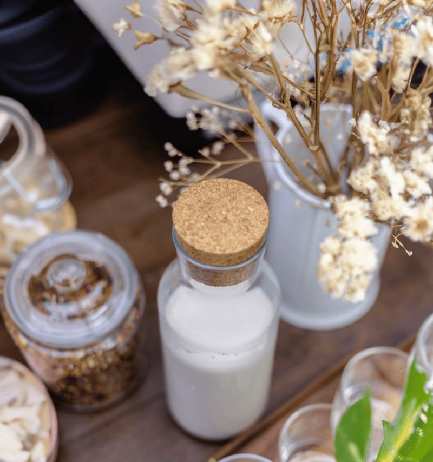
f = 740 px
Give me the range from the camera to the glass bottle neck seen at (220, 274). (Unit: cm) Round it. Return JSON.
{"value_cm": 42}
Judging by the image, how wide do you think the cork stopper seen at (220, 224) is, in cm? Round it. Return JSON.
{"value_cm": 6}
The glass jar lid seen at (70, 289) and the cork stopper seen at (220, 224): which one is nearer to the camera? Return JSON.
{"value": "cork stopper"}
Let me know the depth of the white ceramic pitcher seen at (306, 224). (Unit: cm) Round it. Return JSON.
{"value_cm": 52}
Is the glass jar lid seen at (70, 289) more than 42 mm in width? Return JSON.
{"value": true}
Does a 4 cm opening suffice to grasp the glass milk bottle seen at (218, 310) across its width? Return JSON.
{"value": false}
